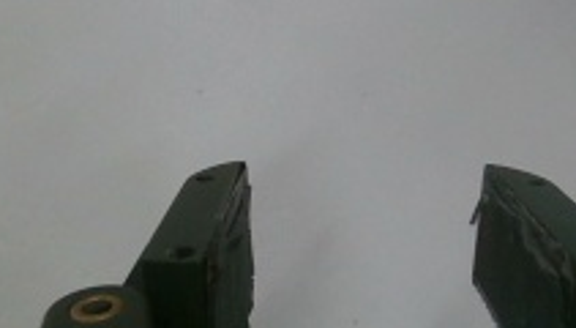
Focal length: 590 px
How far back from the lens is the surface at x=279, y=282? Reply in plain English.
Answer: Estimated at 154mm.
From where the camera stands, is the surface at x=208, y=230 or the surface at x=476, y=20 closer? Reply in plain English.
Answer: The surface at x=208, y=230 sits closer.
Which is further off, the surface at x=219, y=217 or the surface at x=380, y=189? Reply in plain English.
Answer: The surface at x=380, y=189 is further.
